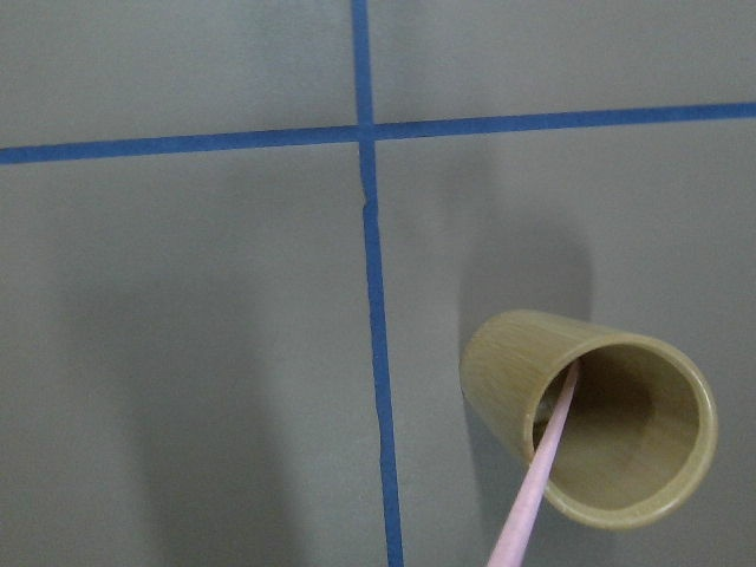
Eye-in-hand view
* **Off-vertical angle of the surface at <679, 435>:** 2°
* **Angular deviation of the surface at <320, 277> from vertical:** 90°
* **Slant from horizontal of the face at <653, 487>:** 88°
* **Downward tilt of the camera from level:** 86°
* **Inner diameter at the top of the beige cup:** 74 mm
